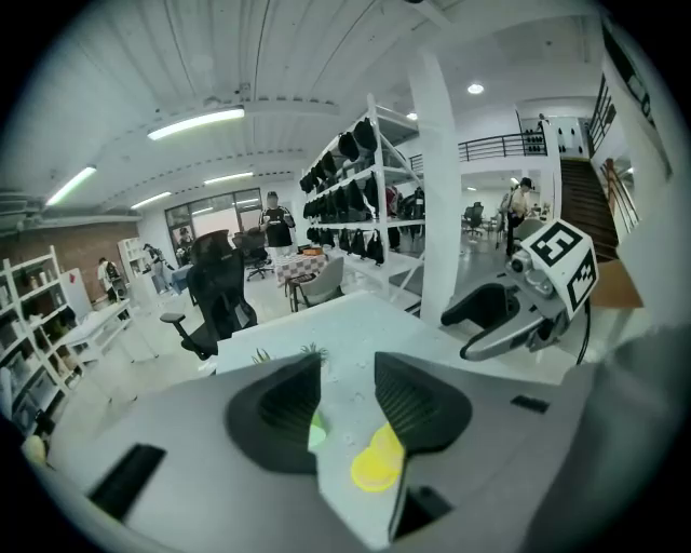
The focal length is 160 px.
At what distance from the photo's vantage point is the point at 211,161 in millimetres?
2562

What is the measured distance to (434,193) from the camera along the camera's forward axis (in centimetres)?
113.3

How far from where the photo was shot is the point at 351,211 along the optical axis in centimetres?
177.1

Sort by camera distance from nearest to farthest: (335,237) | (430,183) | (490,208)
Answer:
(430,183) → (335,237) → (490,208)

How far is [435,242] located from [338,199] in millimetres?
985

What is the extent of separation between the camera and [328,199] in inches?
65.82

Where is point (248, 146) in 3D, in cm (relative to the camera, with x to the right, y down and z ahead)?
(-201.8, -266.7, 255.4)

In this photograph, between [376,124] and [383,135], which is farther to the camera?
[383,135]

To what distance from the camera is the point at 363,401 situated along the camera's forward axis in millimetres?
287

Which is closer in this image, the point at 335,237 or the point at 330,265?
the point at 330,265

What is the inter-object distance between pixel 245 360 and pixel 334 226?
1690 mm

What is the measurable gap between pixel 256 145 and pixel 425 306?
419.6cm

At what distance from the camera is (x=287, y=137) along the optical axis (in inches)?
103.55

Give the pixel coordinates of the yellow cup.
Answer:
[376, 467]

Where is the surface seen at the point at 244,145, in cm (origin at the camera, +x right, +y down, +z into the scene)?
(-205.6, -262.3, 245.3)

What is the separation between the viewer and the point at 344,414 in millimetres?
264

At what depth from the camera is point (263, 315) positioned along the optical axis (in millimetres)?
2165

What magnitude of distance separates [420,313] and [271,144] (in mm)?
4171
